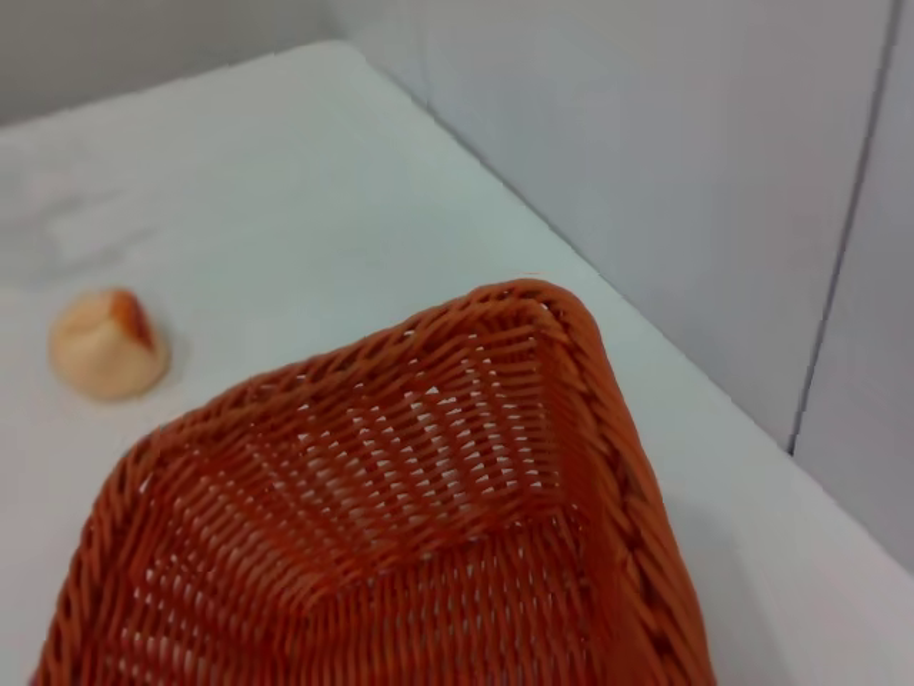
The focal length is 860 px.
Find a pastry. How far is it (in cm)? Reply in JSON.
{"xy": [103, 345], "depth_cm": 42.7}
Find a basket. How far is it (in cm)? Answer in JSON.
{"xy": [400, 543], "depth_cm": 36.0}
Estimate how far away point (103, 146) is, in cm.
66.6
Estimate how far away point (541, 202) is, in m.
0.533
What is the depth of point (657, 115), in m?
0.380
